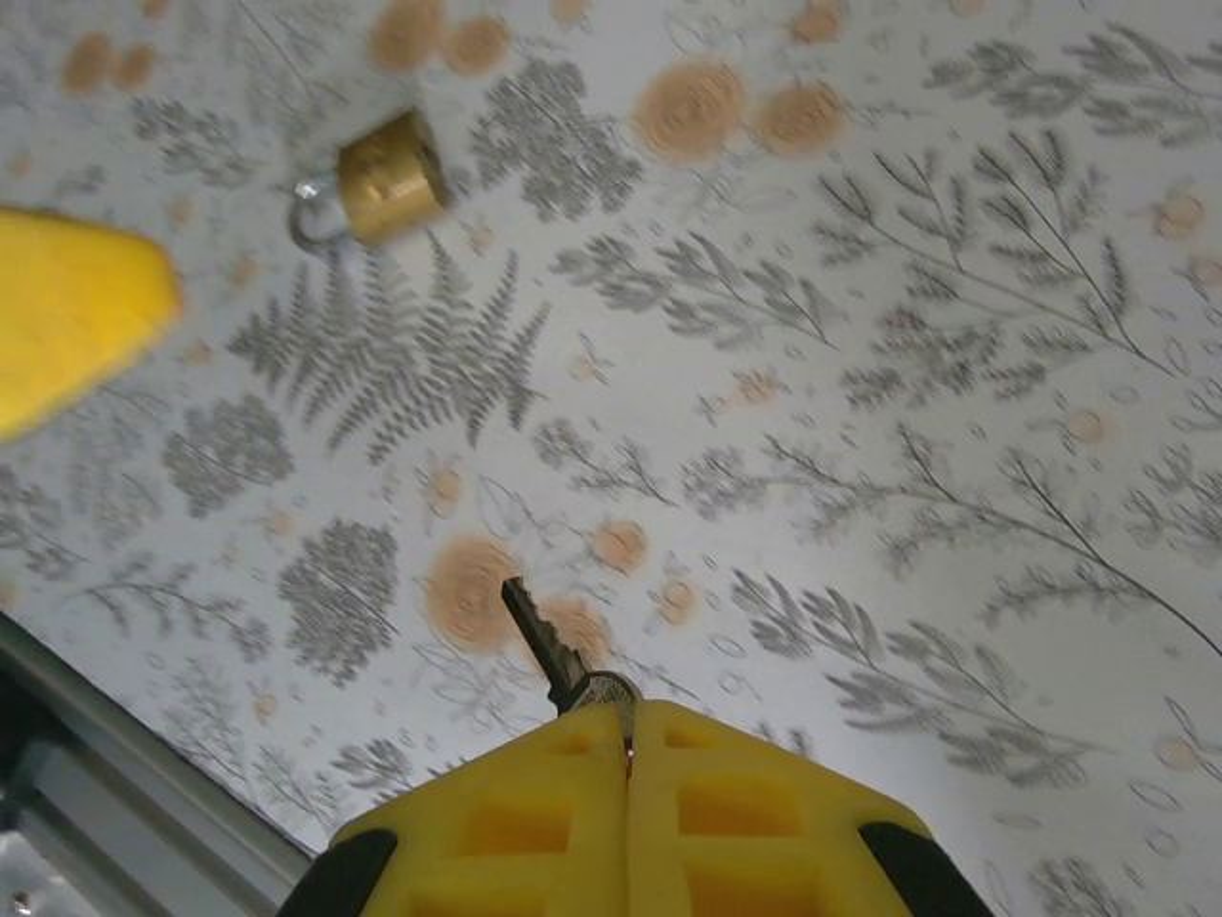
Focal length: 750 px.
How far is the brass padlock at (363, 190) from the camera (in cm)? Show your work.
Physical span ≈ 4.2 cm
Edges: (343, 150), (387, 237)
Apparent span = √((387 − 343)² + (237 − 150)²) = 97 px
Depth = focal length × physical span ÷ apparent span = 750 × 4.2 ÷ 97 = 32.5 cm
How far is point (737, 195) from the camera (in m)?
0.26
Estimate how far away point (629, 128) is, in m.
0.28
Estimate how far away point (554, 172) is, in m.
0.29
